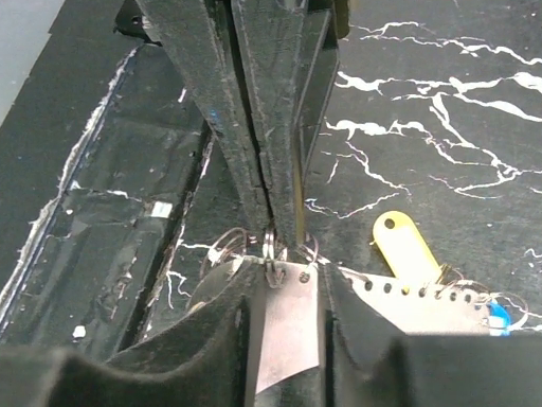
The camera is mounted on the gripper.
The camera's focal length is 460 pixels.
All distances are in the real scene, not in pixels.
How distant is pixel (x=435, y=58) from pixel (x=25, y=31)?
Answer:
27.4 cm
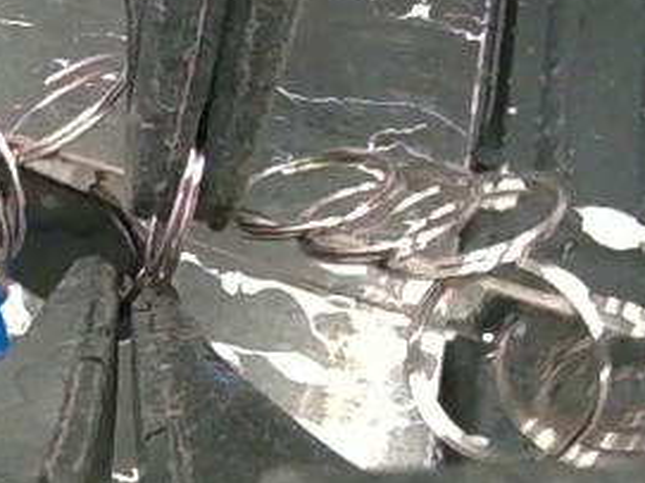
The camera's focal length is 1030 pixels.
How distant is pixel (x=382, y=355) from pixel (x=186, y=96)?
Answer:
16.3 cm
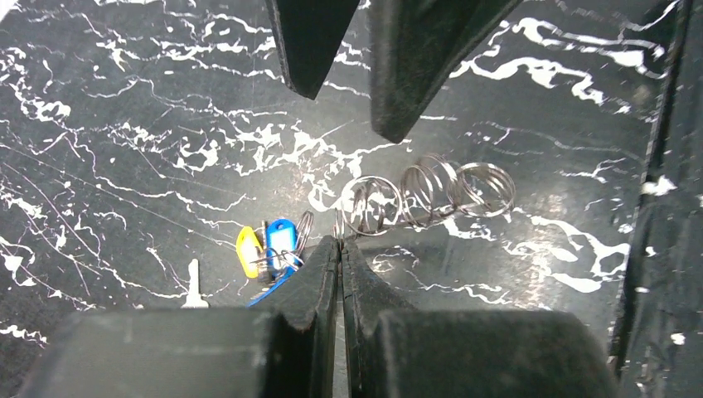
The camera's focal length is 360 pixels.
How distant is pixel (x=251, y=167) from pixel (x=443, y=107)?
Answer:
16.3 cm
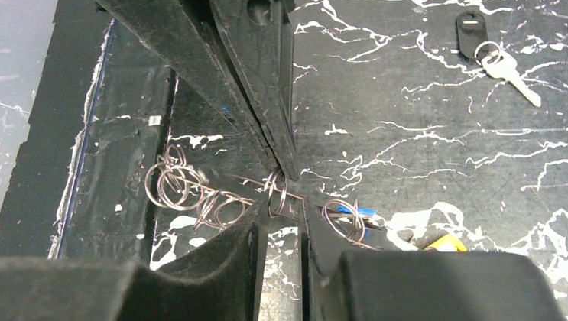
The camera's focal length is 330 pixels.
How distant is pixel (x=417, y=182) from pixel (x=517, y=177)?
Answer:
6.8 cm
